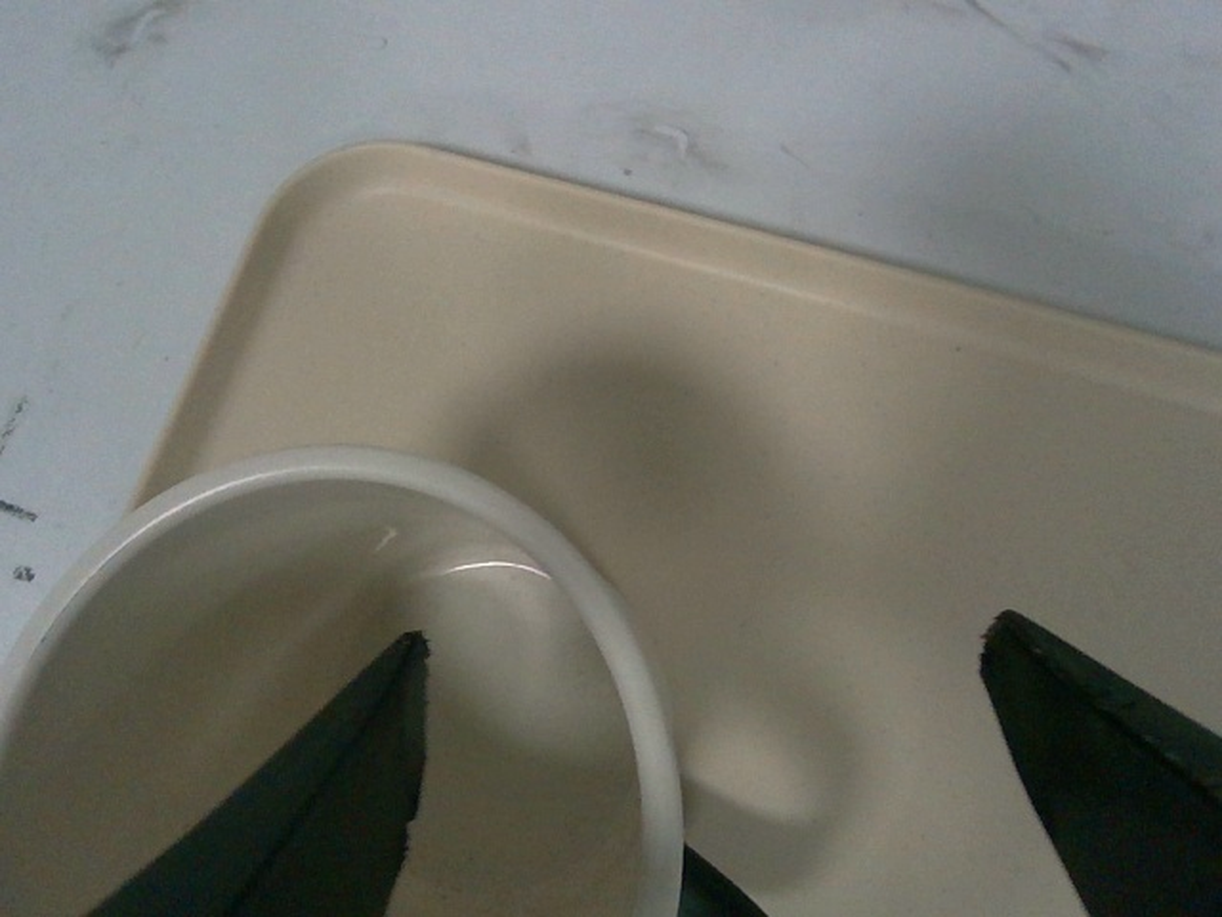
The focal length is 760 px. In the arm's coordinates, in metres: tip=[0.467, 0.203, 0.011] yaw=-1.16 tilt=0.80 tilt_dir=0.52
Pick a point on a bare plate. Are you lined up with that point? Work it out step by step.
Bare plate: at (860, 383)
Spot straight below the gripper: (680, 654)
Gap right in the picture ≈ 0.044 m
Gap up in the picture ≈ 0.064 m
Picture right, in the arm's axes = (cos(yaw), sin(yaw)) = (cos(-1.16), sin(-1.16)) = (0.399, -0.917)
Picture up, in the arm's axes = (-sin(yaw), cos(yaw)) = (0.917, 0.399)
Move = gap right × picture right + gap up × picture up = 0.044 × (0.399, -0.917) + 0.064 × (0.917, 0.399) = (0.076, -0.015) m
New position = tip + move = (0.467, 0.203) + (0.076, -0.015) = (0.543, 0.188) m
Length of the move = √(0.076² + (-0.015)²) = 0.077 m
Lined up (within 0.02 m)? 0.077 ≥ 0.02, so no
